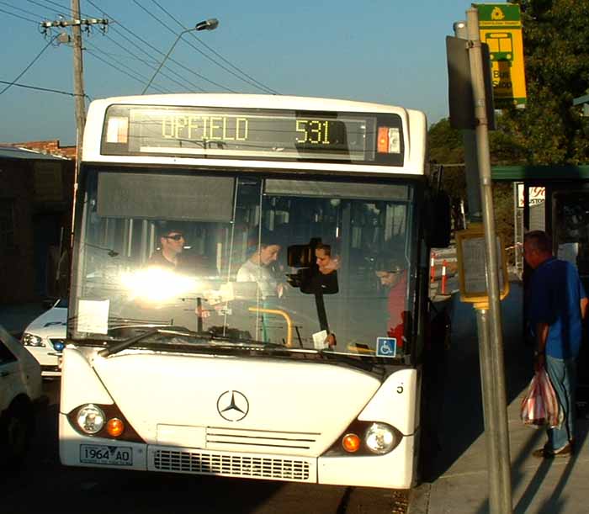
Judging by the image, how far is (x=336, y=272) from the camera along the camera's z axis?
6.18m

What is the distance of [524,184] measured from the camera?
1171 cm

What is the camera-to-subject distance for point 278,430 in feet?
19.8

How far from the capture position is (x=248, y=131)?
639cm

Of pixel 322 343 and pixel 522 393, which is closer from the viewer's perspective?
pixel 322 343

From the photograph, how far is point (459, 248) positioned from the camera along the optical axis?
5371mm

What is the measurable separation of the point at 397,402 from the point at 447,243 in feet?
4.32

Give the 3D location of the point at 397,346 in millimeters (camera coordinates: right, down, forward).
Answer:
(676, 585, 6098)

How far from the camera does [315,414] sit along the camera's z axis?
237 inches

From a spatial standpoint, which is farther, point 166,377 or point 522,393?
point 522,393

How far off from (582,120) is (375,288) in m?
16.8

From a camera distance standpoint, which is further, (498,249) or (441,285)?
(441,285)

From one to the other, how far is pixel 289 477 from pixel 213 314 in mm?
1170

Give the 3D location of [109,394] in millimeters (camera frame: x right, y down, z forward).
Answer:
(-1230, 919, 6191)

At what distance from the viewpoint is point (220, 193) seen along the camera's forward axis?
20.5 ft

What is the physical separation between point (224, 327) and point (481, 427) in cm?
436

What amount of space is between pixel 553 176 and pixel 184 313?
600 centimetres

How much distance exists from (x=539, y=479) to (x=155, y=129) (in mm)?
4030

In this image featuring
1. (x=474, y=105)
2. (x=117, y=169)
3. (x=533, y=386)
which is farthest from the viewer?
(x=533, y=386)

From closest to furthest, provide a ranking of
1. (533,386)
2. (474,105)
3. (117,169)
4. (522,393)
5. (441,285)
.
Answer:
1. (474,105)
2. (117,169)
3. (533,386)
4. (522,393)
5. (441,285)

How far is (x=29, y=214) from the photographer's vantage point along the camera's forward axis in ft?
99.0

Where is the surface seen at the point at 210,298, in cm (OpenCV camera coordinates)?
(-56, 27, 617)

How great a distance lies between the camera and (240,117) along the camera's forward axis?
6422 millimetres
